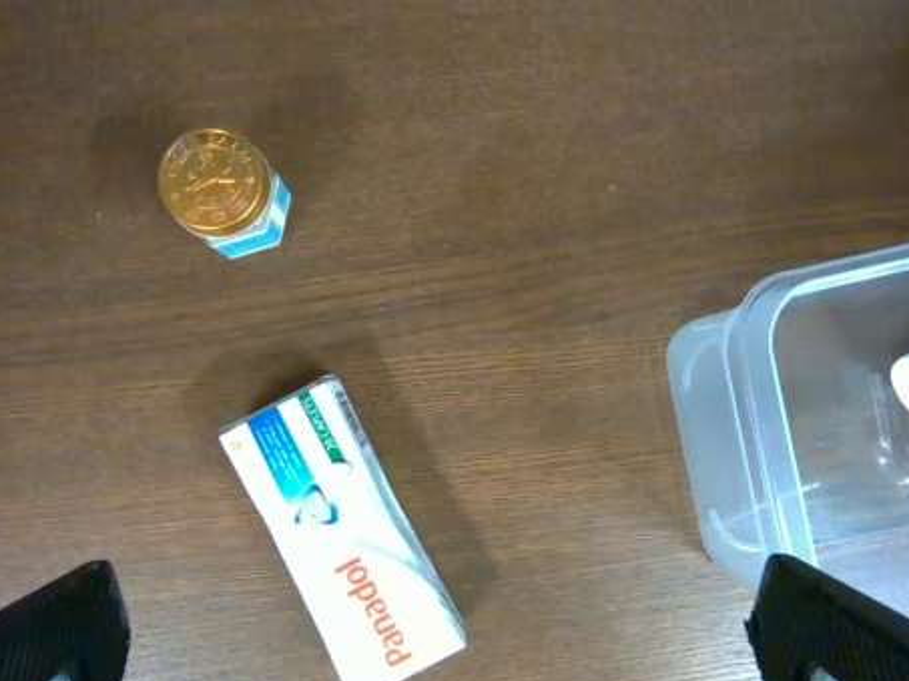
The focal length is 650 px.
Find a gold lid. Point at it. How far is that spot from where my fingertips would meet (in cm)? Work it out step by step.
Where the fingertips would meet: pixel (438, 594), depth ~ 9.5 cm
Gold lid: pixel (213, 171), depth ~ 23.7 cm
Forward = object depth - fingertip depth = 23.7 - 9.5 = 14.2 cm
Right of the fingertips ~ -8.4 cm
Down from the fingertips ~ -10.4 cm
Total distance = sqrt(forward**2 + right**2 + down**2) = sqrt(14.2**2 + (-8.4)**2 + (-10.4)**2) = 19.5 cm
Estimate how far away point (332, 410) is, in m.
0.26
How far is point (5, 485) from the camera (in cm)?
28.1
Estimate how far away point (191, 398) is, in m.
0.28
